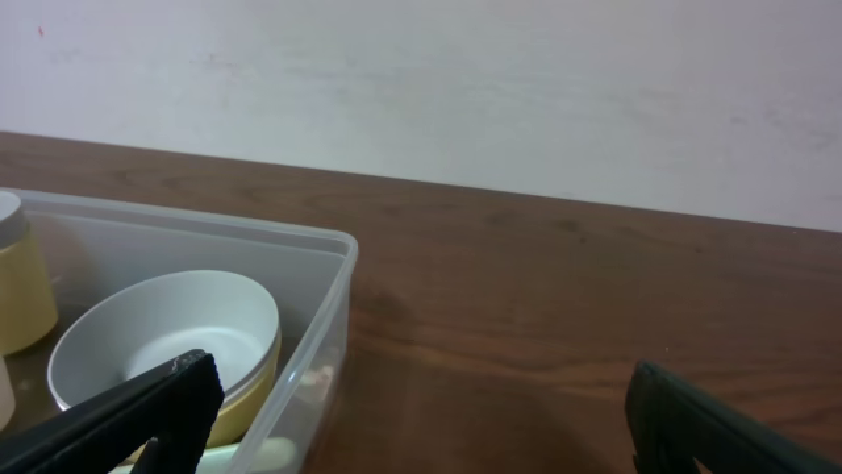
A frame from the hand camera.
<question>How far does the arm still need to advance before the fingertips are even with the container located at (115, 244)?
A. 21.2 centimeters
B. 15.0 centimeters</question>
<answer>A</answer>
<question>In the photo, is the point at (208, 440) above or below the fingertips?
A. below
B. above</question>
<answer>A</answer>
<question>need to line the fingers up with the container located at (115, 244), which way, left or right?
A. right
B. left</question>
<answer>B</answer>
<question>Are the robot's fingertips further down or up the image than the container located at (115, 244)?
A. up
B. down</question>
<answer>B</answer>
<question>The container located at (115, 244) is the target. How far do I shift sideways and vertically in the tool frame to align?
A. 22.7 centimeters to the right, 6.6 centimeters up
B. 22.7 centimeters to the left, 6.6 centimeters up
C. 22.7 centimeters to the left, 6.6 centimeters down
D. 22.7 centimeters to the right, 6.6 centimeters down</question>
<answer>C</answer>
